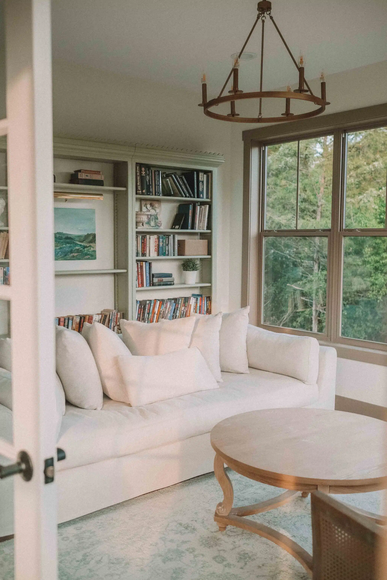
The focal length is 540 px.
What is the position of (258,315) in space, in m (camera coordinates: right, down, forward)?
(0.69, 0.27, 5.72)

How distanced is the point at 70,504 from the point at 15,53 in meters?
2.19

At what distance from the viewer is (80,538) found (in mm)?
2559

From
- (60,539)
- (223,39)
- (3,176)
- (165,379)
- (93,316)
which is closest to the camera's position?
(3,176)

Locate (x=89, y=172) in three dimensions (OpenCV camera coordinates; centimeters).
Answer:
(-90, -102, 465)

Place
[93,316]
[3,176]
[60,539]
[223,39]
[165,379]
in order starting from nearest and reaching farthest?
1. [3,176]
2. [60,539]
3. [165,379]
4. [223,39]
5. [93,316]

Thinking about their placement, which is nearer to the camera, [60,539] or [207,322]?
[60,539]

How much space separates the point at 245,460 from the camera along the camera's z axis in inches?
92.7

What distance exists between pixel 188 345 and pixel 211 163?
93.5 inches

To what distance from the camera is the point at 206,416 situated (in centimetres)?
318

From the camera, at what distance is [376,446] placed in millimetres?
2523

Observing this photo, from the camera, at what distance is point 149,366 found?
327 cm

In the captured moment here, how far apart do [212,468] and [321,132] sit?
129 inches

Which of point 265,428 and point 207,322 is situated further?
point 207,322

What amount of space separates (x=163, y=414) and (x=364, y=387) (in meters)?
2.31

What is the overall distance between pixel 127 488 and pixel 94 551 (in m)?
0.46

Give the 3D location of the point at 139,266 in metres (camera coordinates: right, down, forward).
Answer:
(-0.50, -0.22, 5.04)

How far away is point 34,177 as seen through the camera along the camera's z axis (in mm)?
1145

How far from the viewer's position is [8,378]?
137cm

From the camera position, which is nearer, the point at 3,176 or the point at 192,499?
the point at 3,176

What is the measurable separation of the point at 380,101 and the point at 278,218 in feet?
4.89

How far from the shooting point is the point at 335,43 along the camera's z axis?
4066mm

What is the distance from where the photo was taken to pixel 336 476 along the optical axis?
2.22 metres
